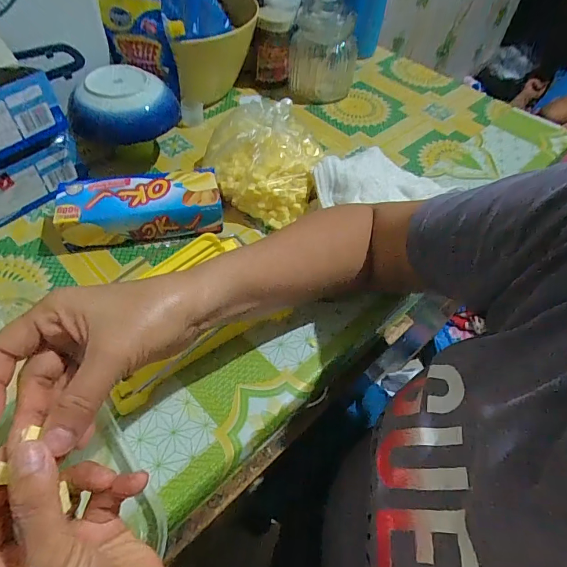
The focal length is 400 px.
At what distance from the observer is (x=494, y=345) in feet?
0.824

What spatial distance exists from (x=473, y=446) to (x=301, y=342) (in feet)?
0.631

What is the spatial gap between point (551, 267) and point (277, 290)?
7.17 inches

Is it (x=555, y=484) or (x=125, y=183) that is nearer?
(x=555, y=484)

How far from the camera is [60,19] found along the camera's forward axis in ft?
1.552

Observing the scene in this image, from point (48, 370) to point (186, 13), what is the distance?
49.4 centimetres

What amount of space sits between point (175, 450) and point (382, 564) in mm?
176

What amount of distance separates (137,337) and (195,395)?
14.8cm

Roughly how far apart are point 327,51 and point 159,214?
39.8 centimetres

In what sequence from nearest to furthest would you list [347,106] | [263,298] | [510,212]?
[510,212] < [263,298] < [347,106]

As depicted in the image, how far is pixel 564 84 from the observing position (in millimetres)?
1905

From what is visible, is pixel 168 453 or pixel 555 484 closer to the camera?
pixel 555 484

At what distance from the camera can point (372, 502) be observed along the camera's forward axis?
0.269 meters

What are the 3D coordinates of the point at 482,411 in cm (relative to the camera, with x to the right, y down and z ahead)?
(11.6, 7.5, 23.3)

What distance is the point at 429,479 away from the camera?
245mm

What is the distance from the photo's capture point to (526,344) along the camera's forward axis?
23.0 centimetres

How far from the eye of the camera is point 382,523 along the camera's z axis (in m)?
0.255

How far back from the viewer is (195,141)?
1.906 ft

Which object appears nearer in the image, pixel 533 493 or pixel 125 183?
pixel 533 493

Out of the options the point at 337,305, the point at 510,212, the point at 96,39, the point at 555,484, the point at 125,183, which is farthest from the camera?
the point at 96,39

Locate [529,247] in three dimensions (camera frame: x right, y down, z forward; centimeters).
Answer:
(15.0, -2.2, 24.3)

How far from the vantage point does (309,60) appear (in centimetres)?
64.8

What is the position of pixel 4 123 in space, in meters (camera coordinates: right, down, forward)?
(-0.289, -0.165, 0.411)
